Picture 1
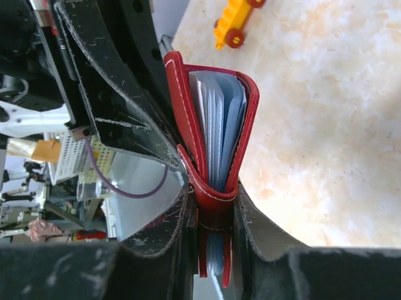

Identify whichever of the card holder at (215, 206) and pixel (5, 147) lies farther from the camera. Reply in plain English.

Pixel (5, 147), by depth.

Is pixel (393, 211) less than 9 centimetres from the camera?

No

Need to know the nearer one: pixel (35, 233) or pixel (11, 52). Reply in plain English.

The nearer one is pixel (11, 52).

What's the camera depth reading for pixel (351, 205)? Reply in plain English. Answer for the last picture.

About 24.2 centimetres.

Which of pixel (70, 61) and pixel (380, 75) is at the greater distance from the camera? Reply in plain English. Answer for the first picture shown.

pixel (380, 75)

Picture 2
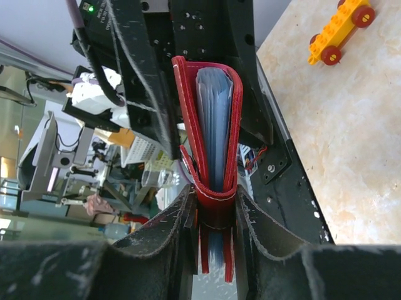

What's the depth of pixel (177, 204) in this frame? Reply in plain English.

Somewhere near 10.8 centimetres.

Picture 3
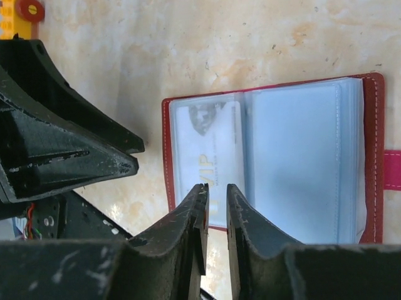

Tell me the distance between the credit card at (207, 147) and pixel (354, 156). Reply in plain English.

About 9.8 centimetres.

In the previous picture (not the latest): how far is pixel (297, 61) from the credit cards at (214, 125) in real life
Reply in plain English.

My estimate is 43.7 centimetres.

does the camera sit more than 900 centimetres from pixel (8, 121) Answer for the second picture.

No

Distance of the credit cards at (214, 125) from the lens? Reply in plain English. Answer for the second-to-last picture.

Around 12.1 centimetres.

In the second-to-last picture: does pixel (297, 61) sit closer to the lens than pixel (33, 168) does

Yes

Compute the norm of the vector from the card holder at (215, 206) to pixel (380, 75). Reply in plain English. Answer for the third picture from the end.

21.6 centimetres

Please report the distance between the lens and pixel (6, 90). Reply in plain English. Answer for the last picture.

The depth is 17.0 centimetres.

